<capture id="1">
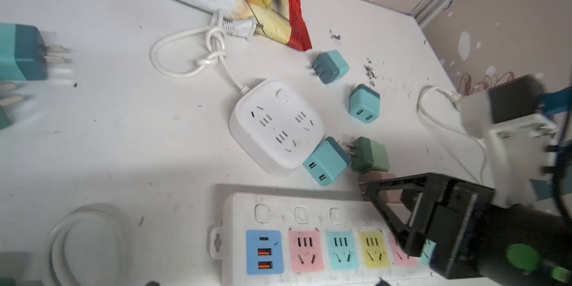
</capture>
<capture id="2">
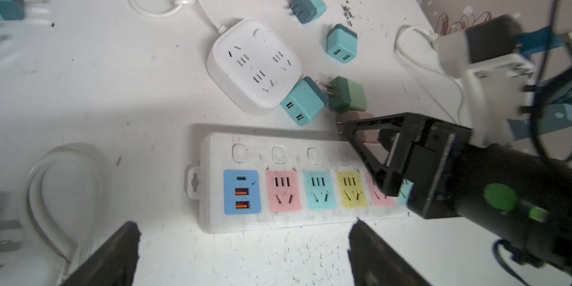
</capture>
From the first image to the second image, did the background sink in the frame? no
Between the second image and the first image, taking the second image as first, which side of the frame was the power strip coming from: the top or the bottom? the top
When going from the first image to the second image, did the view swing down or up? down
